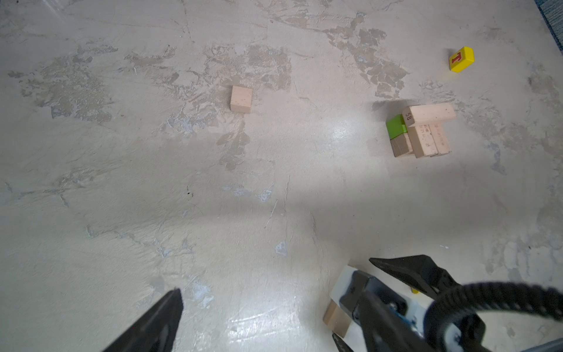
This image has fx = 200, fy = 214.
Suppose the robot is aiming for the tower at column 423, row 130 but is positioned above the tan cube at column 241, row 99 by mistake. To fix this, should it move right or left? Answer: right
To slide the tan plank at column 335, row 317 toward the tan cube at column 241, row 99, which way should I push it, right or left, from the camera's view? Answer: left
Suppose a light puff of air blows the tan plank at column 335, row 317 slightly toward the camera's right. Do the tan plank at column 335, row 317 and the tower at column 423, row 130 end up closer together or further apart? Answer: closer together
